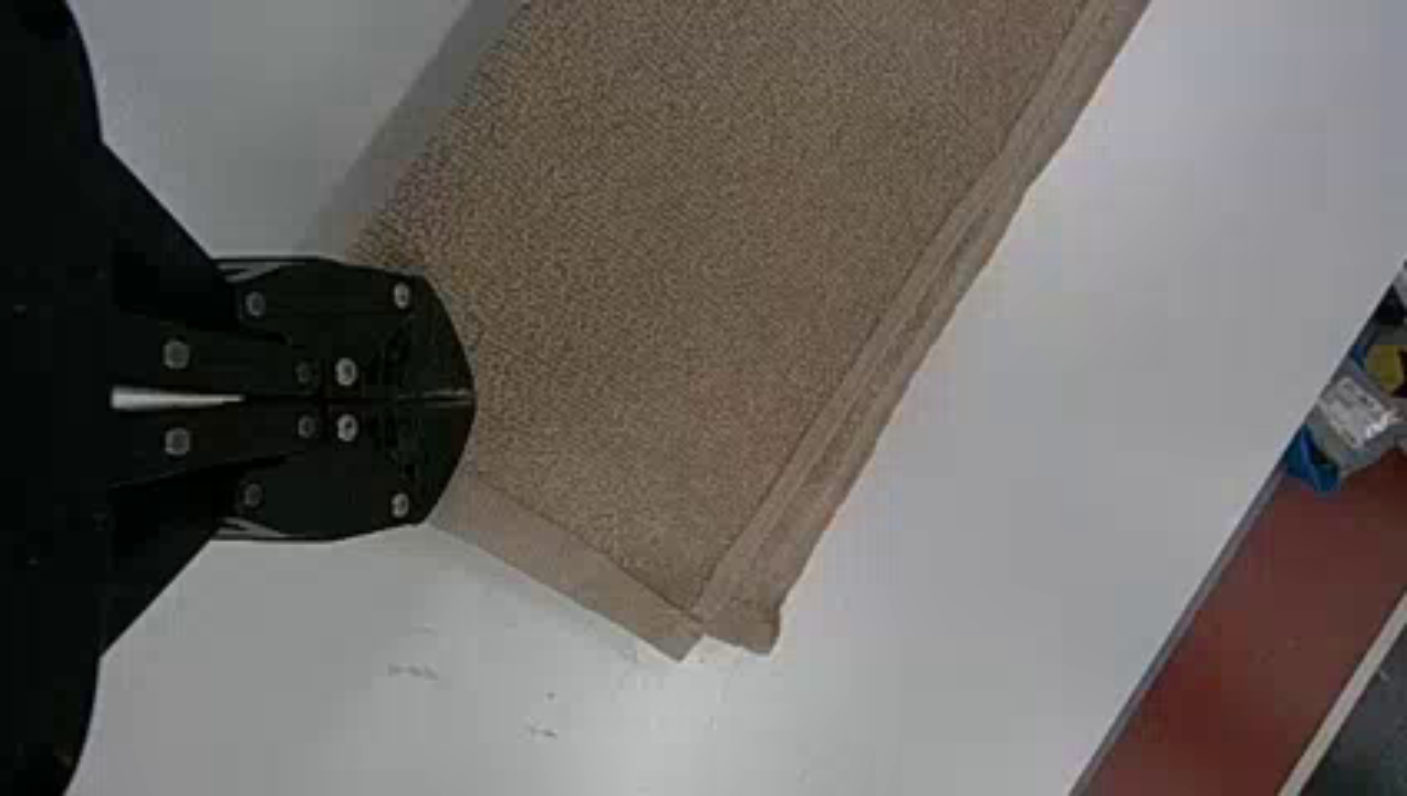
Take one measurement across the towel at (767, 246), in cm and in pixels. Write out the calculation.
Real span ≈ 16.5 cm
Edges: (471, 73), (929, 342)
Apparent span = √((929 − 471)² + (342 − 73)²) = 531 px
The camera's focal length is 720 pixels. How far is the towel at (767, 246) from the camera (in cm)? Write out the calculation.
Depth = focal length × real span / apparent span = 720 × 16.5 / 531 = 22.4 cm
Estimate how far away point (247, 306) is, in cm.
13.4
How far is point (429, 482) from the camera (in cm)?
17.2
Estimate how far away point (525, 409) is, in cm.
21.2
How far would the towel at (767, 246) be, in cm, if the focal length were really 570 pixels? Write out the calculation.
Depth = focal length × real span / apparent span = 570 × 16.5 / 531 = 17.7 cm
